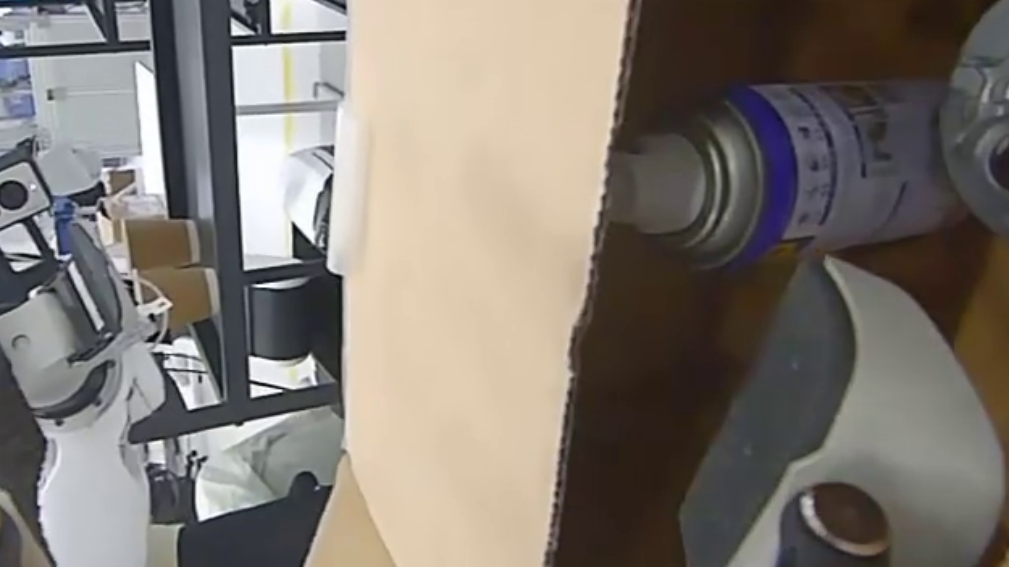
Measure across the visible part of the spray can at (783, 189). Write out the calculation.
Real span ≈ 3.7 cm
Opposite edges: (769, 86), (791, 247)
Span in pixels = sqrt((791 - 769)^2 + (247 - 86)^2) = 162 px
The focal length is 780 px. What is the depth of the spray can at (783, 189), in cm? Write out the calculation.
Depth = focal length * real span / span in pixels = 780 * 3.7 / 162 = 17.8 cm
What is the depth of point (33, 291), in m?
0.409
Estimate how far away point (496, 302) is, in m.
0.157
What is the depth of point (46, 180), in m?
0.455
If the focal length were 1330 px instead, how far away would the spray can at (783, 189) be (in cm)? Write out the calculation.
Depth = focal length * real span / span in pixels = 1330 * 3.7 / 162 = 30.4 cm
